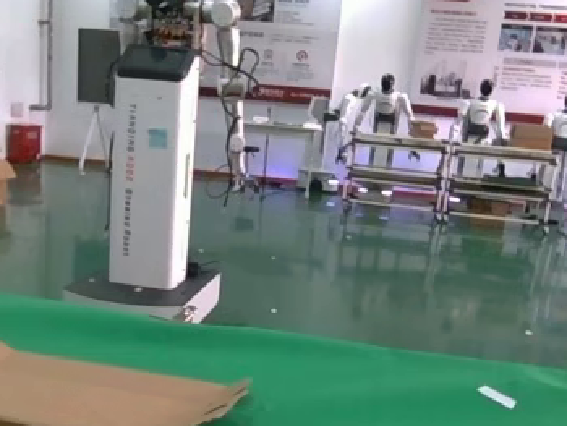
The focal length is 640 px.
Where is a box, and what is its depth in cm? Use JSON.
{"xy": [528, 136], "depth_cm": 577.8}
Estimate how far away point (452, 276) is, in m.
4.269
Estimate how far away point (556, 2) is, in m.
5.871
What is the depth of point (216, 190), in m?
6.176
